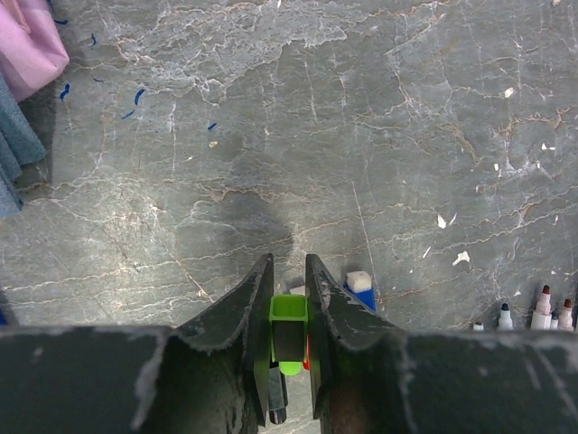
Query: Estimate the camera's range to pixel [563, 323]. In cm, please. Number only.
Result: 20.9
Query: In this picture, how far from the camera is pixel [396, 200] (cm)? Number only.
Result: 17.8
Query: camera to pixel [371, 206] distance pls
In cm, please. Number only.
Result: 17.6
Query: How far back from the lens is pixel [297, 289] (cm)? Number only.
Result: 17.3
Query: I'd like the distance from the camera to pixel [489, 102]. In cm, please. Number only.
Result: 18.0
